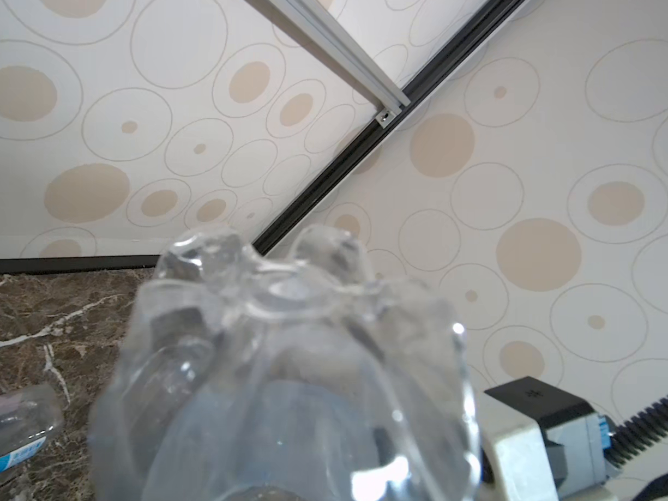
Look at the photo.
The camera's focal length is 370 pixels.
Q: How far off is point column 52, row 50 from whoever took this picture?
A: Roughly 27.6 centimetres.
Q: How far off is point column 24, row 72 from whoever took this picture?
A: Roughly 27.4 centimetres.
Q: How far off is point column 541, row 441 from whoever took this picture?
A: Roughly 14.6 centimetres.
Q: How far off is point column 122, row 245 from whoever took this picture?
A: Roughly 54.5 centimetres.
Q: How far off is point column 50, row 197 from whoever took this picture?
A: Roughly 39.1 centimetres.
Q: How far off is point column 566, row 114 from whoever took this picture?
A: Roughly 61.1 centimetres.
